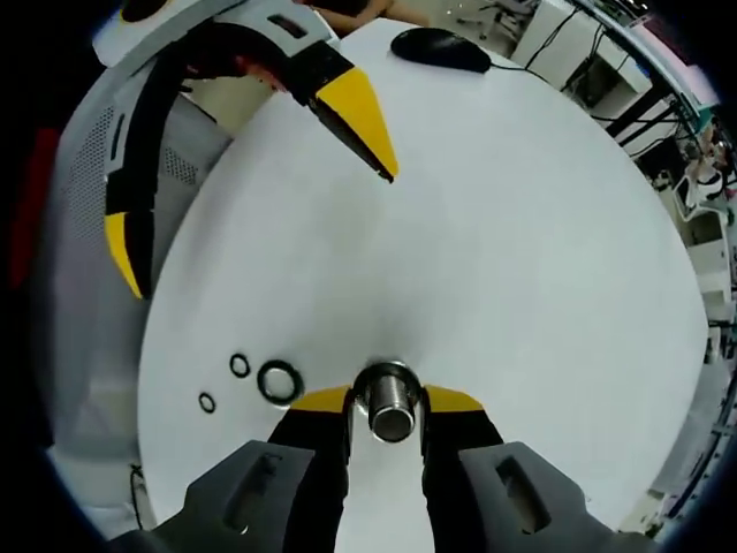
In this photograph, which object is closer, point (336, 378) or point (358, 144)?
point (358, 144)

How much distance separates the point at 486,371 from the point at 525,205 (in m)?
0.131

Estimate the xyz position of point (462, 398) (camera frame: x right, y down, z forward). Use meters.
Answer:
(0.035, 0.047, 0.087)

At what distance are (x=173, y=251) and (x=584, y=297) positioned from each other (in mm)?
360

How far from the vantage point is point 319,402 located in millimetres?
85

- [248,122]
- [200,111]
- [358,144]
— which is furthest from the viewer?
[248,122]

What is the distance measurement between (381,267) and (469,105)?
0.578 ft

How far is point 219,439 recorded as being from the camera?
0.142m

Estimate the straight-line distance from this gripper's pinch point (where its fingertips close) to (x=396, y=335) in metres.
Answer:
0.039

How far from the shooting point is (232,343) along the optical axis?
0.494 feet

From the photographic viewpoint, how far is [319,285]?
15.5 centimetres

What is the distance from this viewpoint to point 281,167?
163 mm

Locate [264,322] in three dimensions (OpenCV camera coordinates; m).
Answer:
(-0.077, 0.027, 0.152)

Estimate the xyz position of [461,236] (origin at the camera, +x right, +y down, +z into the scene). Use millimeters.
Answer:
(57, -31, 159)

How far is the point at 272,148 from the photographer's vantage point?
0.166m

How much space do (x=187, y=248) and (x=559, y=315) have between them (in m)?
0.308

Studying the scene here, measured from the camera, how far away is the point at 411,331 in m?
0.153

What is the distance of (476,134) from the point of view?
16.8cm

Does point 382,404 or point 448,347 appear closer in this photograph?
point 382,404

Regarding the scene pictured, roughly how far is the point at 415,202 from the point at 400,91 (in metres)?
0.119

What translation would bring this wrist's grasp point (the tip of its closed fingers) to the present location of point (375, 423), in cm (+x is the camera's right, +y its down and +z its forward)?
(-0.5, -0.5, -3.9)

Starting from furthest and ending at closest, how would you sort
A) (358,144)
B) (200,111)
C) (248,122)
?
(248,122)
(200,111)
(358,144)

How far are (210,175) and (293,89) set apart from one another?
0.141 meters

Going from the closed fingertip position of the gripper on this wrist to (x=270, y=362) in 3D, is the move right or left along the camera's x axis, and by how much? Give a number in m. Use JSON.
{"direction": "left", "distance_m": 0.077}

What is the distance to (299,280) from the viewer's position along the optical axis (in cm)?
15.5

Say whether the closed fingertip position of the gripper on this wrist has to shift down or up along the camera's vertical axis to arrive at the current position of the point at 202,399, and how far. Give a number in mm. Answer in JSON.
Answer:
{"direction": "down", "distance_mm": 34}

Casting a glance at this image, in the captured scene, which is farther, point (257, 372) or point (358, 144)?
point (257, 372)
